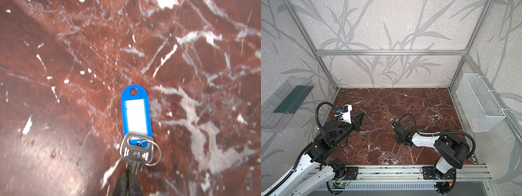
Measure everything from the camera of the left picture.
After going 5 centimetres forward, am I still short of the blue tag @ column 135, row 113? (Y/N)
N
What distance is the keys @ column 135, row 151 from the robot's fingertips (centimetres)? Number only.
2.0
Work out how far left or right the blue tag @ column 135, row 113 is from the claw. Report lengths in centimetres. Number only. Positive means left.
-0.9
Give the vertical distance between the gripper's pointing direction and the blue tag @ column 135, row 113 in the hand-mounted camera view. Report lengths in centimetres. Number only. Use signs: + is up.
3.5
